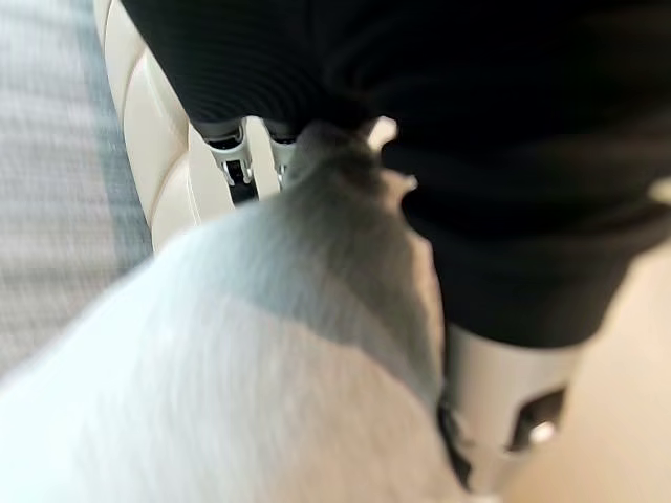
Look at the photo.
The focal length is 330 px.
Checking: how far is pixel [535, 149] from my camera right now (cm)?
Looks like 4.5 centimetres.
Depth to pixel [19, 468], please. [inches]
Pixel [19, 468] sits about 2.6 inches away.
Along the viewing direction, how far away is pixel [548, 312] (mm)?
54 millimetres, roughly.
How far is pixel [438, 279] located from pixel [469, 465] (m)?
Somewhere around 0.048 metres.
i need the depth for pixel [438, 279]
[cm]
Close to 6.4 centimetres.
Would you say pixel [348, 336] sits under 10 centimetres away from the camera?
Yes.
